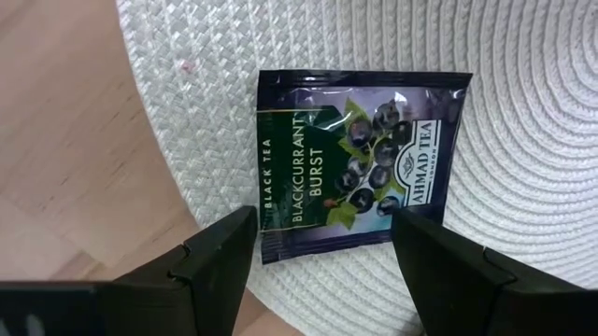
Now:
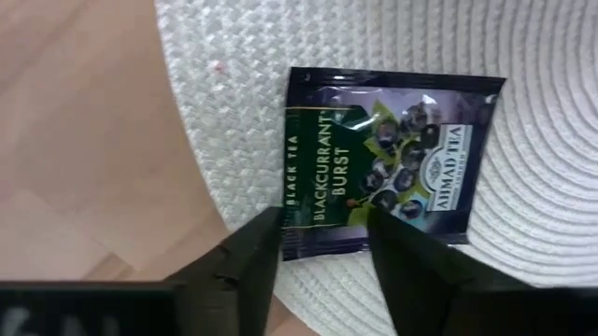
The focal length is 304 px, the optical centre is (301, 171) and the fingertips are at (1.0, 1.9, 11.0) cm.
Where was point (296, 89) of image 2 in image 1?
[267, 91]
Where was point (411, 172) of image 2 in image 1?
[385, 168]
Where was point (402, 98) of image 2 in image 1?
[373, 96]
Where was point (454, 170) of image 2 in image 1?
[427, 164]
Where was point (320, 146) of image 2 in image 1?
[294, 148]
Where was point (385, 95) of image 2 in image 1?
[356, 94]
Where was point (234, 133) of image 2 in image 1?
[205, 133]
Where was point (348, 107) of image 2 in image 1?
[321, 108]
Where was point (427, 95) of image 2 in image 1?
[398, 93]
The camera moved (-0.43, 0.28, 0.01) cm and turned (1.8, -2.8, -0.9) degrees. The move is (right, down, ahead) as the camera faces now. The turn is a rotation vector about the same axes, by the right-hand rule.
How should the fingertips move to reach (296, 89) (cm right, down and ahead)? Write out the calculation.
In image 1: (267, 91)
Lens distortion: small
With the camera's turn undone = (267, 91) rotated by (-1.8, 2.8, 0.9) degrees = (283, 101)
Disparity in x = 283 − 296 = -13 px
Pixels from centre = 283 − 301 = -18 px
Depth = (focal length × move right − pixels from centre × move ahead) / disparity = (304 × (-0.43) − (-18) × 0.01) / (-13) = (-130.72 − (-0.18)) / (-13) = -130.54 / (-13) = 10.0 cm
Right of the camera = (x − centre x) × depth / focal length = (296 − 301) × 10.0 / 304 = -0.2 cm
Down from the camera = (y − centre y) × depth / focal length = (89 − 171) × 10.0 / 304 = -2.7 cm
Offset = (right, down, depth) − fingertips = (-0.2, -2.7, 10.0) − (1.0, 1.9, 11.0) = (-1.2, -4.6, -1.0) cm
If I closed now, would that point be between the fingertips? no
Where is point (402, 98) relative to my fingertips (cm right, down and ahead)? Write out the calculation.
In image 1: (373, 96)
Lens distortion: small
With the camera's turn undone = (373, 96) rotated by (-1.8, 2.8, 0.9) degrees = (389, 106)
Disparity in x = 389 − 402 = -13 px
Pixels from centre = 389 − 301 = 88 px
Depth = (focal length × move right − pixels from centre × move ahead) / disparity = (304 × (-0.43) − 88 × 0.01) / (-13) = (-130.72 − 0.88) / (-13) = -131.6 / (-13) = 10.1 cm
Right of the camera = (x − centre x) × depth / focal length = (402 − 301) × 10.1 / 304 = 3.4 cm
Down from the camera = (y − centre y) × depth / focal length = (98 − 171) × 10.1 / 304 = -2.4 cm
Offset = (right, down, depth) − fingertips = (3.4, -2.4, 10.1) − (1.0, 1.9, 11.0) = (2.4, -4.3, -0.9) cm
If I closed now, would that point be between the fingertips? no
